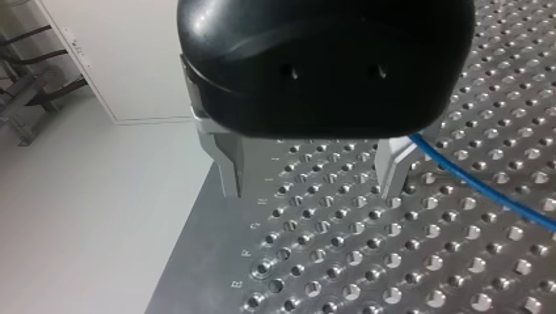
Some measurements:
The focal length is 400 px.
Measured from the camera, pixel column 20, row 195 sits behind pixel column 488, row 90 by 45.7 inches.
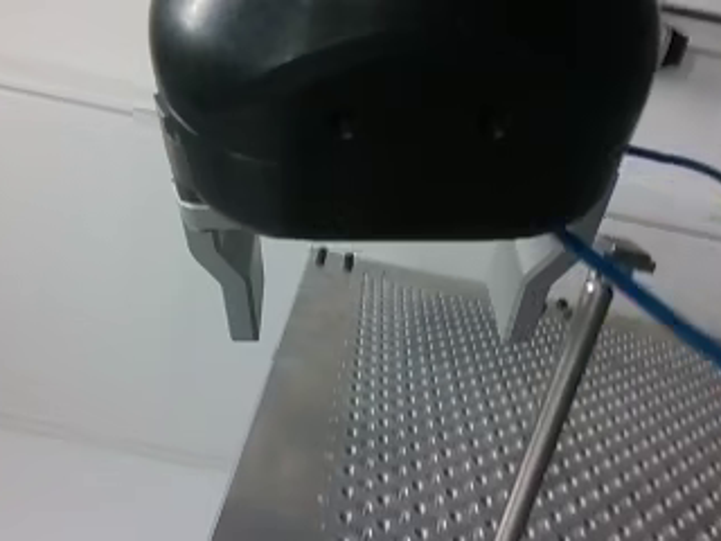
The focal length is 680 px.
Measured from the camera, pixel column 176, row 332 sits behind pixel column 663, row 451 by 31.9 inches.
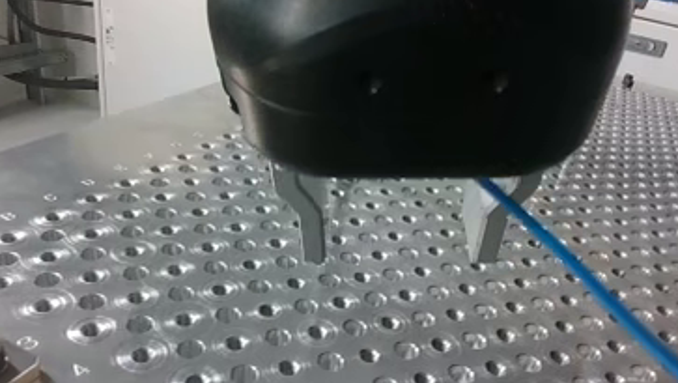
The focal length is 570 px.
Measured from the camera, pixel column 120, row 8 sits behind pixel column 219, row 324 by 53.1 inches.
